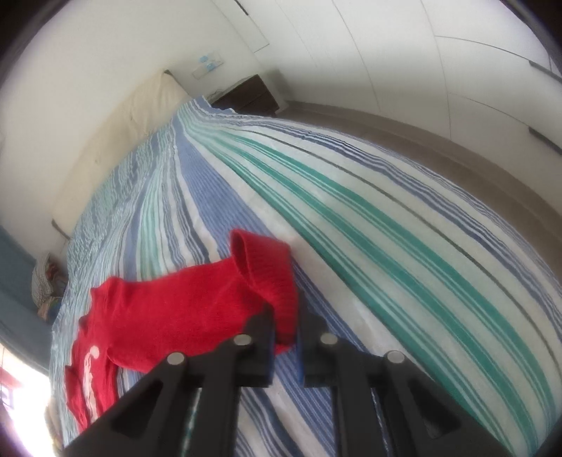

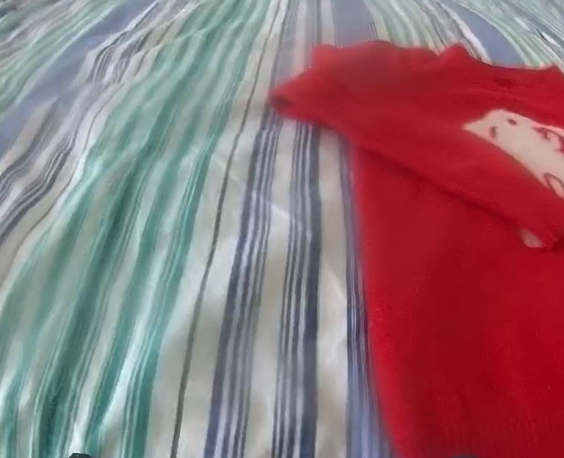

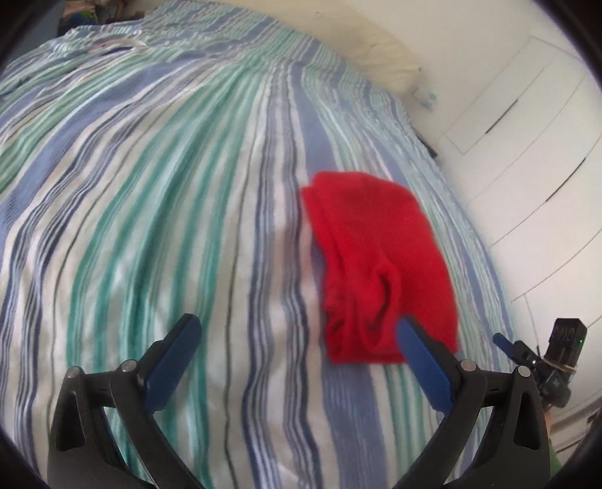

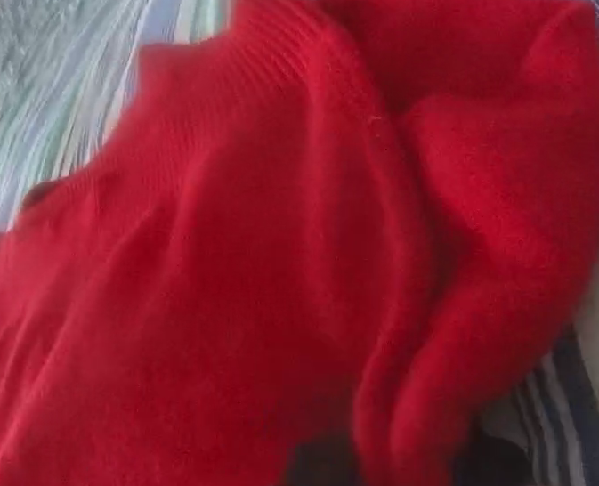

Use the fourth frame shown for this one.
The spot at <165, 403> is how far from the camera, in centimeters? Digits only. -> 13.5
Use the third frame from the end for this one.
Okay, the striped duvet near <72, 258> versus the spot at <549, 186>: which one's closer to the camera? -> striped duvet near <72, 258>
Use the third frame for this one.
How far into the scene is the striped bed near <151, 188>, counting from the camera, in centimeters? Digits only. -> 15.0
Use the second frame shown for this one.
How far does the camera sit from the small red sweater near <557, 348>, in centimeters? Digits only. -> 20.4
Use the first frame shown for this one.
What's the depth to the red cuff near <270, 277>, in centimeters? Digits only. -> 13.3
